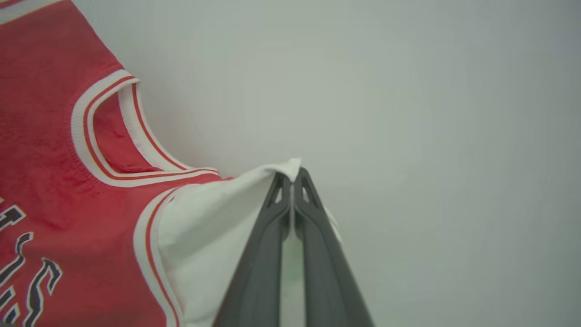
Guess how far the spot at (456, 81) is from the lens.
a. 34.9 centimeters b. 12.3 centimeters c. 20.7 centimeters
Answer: c
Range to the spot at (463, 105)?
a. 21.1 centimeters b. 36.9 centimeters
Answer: a
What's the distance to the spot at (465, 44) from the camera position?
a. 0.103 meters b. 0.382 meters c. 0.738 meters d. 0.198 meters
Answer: d
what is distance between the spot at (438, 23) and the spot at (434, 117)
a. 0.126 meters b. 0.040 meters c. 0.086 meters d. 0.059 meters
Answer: c
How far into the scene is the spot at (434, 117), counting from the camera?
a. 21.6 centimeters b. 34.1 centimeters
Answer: a
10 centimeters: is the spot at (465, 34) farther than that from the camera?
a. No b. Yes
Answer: b
